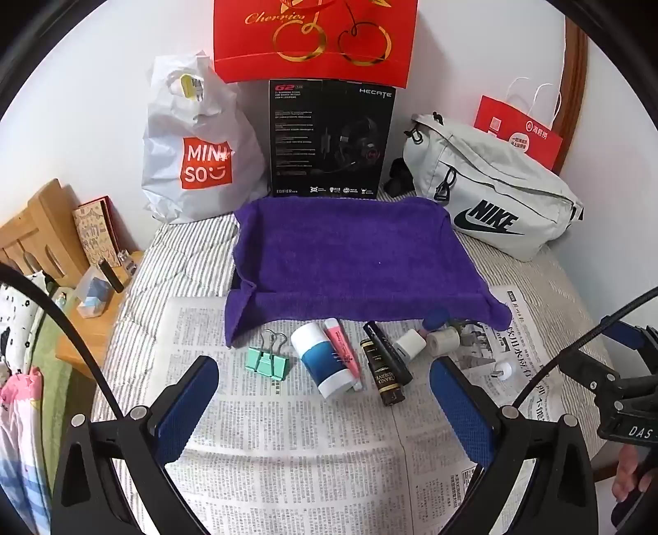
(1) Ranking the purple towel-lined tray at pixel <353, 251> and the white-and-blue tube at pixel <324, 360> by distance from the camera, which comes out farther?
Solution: The purple towel-lined tray
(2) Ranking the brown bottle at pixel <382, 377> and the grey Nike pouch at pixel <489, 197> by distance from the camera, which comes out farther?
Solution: The grey Nike pouch
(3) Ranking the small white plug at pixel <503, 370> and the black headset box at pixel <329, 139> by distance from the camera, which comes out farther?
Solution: The black headset box
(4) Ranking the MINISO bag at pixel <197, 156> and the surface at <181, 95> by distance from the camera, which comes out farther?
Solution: The MINISO bag at pixel <197, 156>
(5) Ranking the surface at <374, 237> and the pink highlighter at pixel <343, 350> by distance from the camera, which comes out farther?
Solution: The surface at <374, 237>
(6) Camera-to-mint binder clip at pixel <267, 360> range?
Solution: Approximately 243 mm
